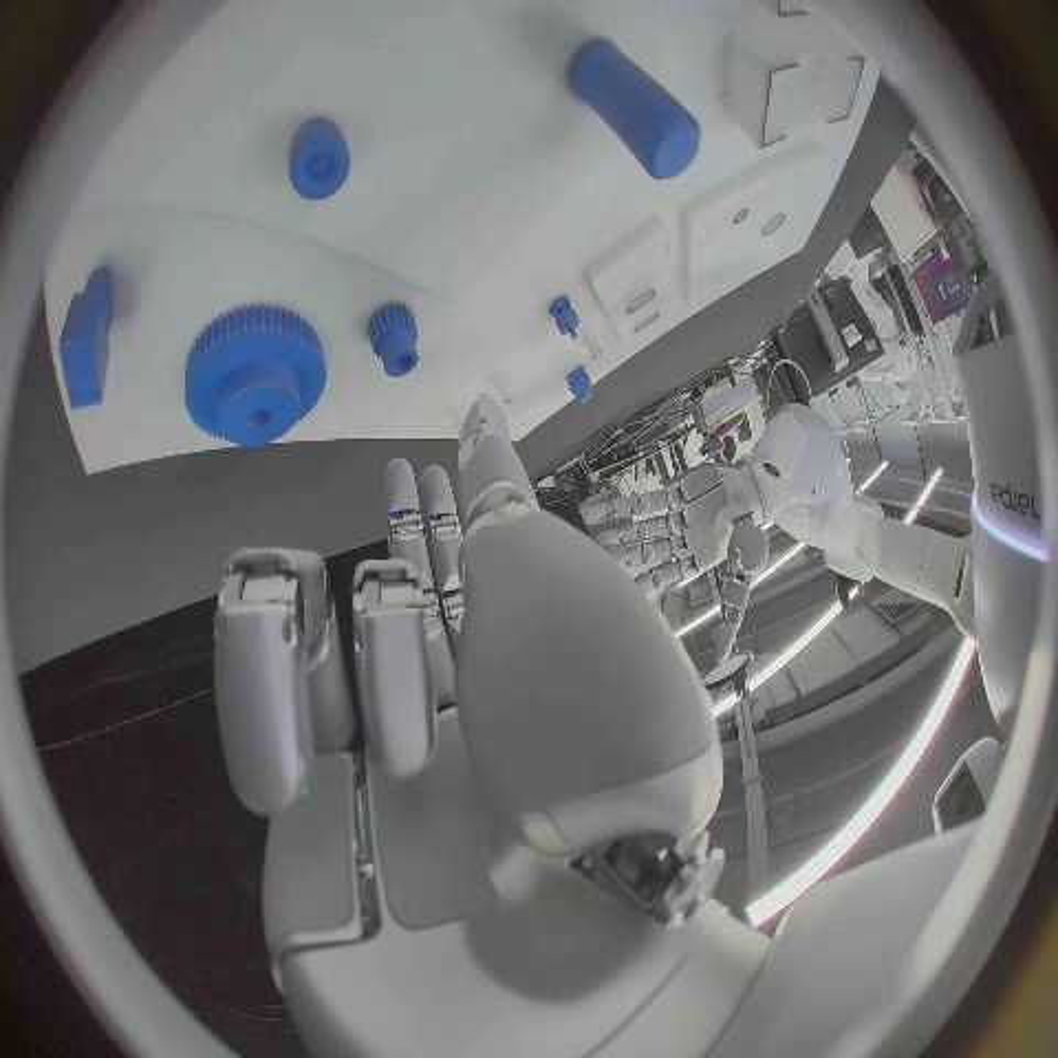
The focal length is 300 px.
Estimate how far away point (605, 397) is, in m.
0.402
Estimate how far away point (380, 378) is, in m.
0.148
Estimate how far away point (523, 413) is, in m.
0.304
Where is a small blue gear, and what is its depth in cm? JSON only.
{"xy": [397, 331], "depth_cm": 11.0}
